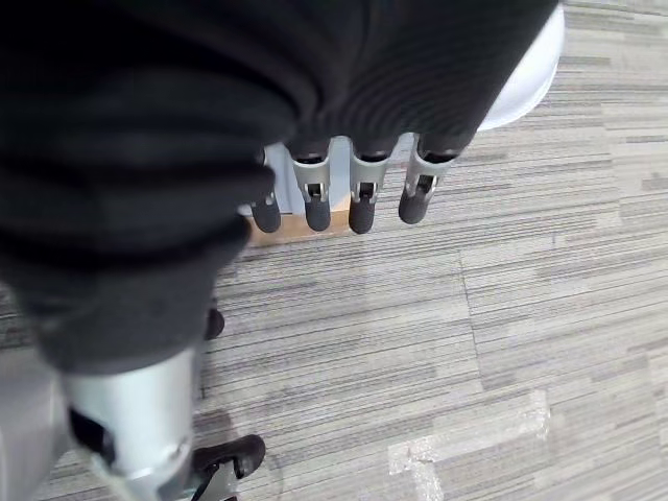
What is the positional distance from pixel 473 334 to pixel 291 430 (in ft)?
1.419

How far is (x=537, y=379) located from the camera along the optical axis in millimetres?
743

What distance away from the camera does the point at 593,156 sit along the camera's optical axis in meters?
0.820

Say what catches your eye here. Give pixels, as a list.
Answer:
- carpet [450, 343]

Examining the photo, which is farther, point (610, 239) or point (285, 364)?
point (610, 239)

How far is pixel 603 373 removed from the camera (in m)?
0.777

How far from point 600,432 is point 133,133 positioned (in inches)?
42.16

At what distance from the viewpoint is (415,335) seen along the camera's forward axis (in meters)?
0.700

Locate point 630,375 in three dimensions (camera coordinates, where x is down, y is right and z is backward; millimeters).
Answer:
(262, 756, -790)

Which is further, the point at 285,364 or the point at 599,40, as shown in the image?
the point at 599,40

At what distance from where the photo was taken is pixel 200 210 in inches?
2.37

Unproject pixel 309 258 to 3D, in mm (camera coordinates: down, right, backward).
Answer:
(-17, -15, -672)

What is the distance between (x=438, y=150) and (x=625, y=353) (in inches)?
39.64

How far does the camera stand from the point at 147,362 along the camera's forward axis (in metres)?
0.074

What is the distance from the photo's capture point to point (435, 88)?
0.270 feet

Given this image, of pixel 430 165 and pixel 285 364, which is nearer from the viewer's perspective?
pixel 430 165

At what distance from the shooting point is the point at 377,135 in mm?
102

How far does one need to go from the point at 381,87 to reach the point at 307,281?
0.593 m
